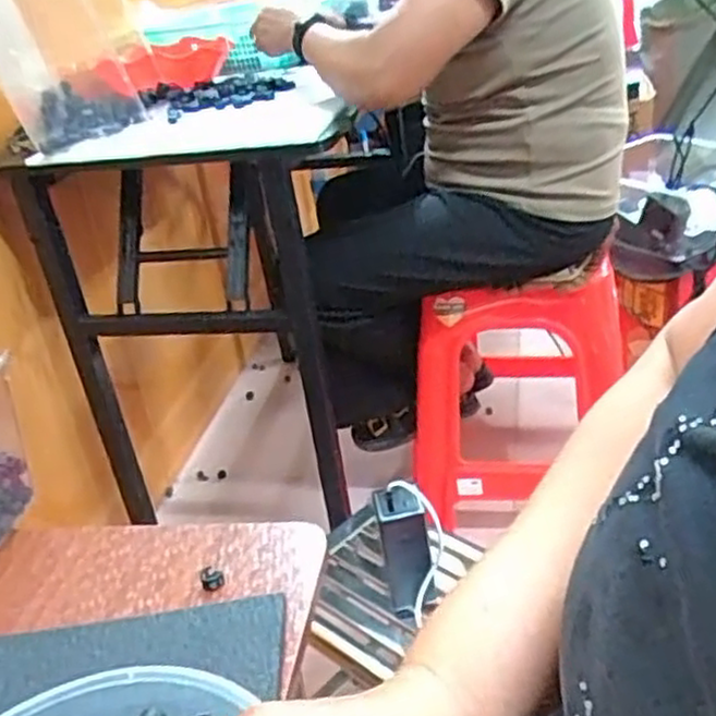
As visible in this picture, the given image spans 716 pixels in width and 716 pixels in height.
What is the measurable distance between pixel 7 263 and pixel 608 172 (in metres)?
0.953

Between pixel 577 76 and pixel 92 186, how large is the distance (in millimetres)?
815

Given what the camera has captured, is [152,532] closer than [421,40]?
Yes

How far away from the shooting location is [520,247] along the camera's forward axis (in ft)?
3.859

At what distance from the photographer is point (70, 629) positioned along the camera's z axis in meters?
0.588

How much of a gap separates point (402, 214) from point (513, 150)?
0.194 m

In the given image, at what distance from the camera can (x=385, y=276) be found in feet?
3.903

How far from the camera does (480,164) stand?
119.8cm

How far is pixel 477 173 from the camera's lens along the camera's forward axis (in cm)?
119.9

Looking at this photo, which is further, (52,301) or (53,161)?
(52,301)

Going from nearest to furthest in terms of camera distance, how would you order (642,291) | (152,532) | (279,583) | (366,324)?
(279,583), (152,532), (366,324), (642,291)

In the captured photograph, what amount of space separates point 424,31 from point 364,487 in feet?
2.786

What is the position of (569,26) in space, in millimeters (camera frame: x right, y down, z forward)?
(326, -511, 1189)

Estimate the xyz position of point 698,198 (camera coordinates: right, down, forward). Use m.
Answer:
(0.716, -0.335, 1.618)

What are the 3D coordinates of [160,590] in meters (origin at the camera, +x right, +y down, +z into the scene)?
(-0.150, 0.177, 0.615)

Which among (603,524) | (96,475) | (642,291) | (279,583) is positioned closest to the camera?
(603,524)

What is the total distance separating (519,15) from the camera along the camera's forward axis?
1154mm

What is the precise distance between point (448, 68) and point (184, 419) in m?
1.013

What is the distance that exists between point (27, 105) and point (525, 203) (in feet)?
2.505

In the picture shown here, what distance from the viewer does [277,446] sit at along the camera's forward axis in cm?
172.8

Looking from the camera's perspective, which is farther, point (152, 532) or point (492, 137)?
point (492, 137)

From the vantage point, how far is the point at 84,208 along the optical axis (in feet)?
4.550

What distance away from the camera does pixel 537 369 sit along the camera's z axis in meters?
1.631
